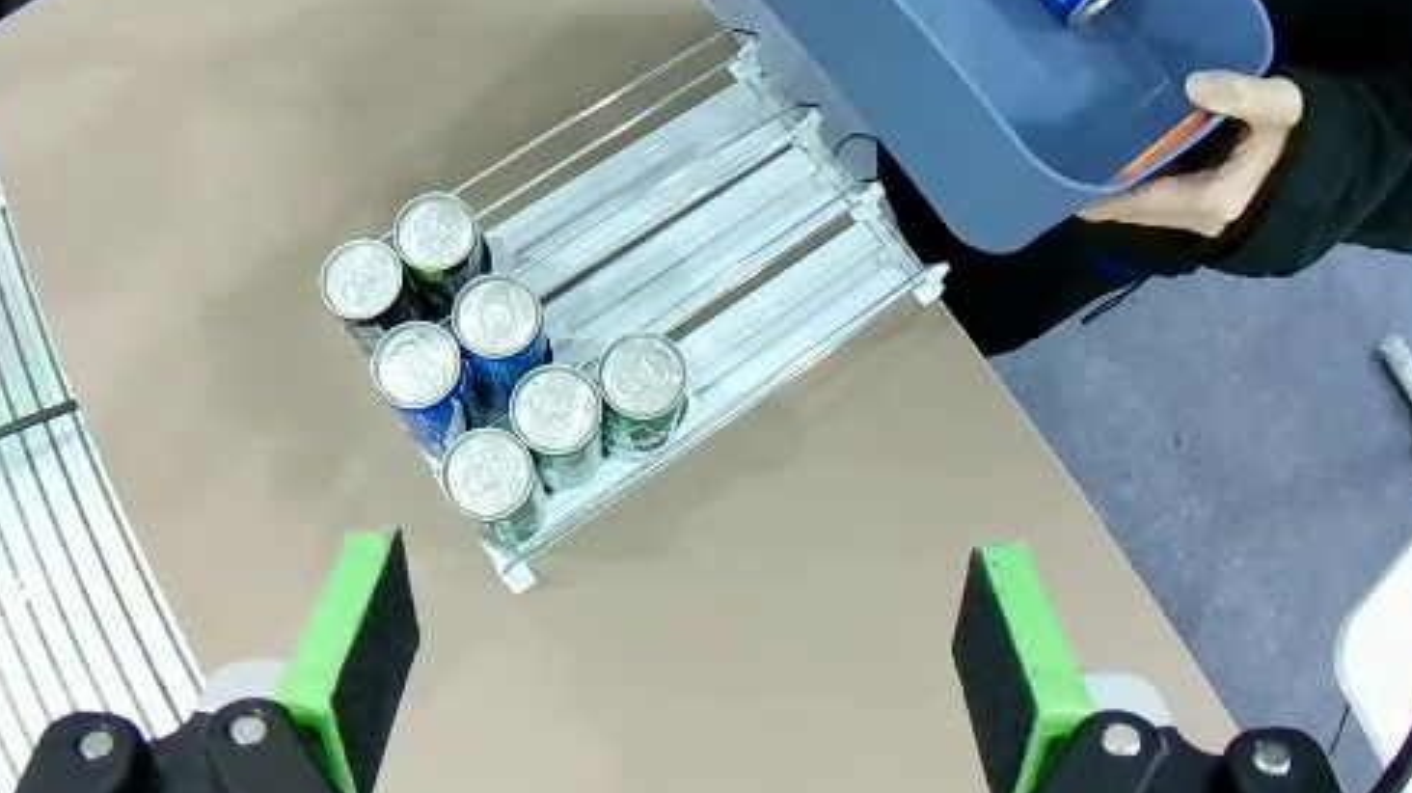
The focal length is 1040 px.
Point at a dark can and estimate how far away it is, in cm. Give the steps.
Location: (441, 244)
Opposite edges: (409, 270), (477, 225)
Size in the image = √((477 - 409)² + (270 - 225)²) = 82 px
Physical size ≈ 4.9 cm
Depth = focal length × physical size / size in the image = 1040 × 4.9 / 82 = 62.1 cm
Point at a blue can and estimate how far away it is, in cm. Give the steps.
Location: (499, 319)
Opposite edges: (465, 354), (544, 336)
Size in the image = √((544 - 465)² + (354 - 336)²) = 81 px
Physical size ≈ 4.6 cm
Depth = focal length × physical size / size in the image = 1040 × 4.6 / 81 = 59.1 cm
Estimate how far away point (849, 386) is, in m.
0.730
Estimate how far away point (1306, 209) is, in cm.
46.8
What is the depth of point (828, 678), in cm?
65.6
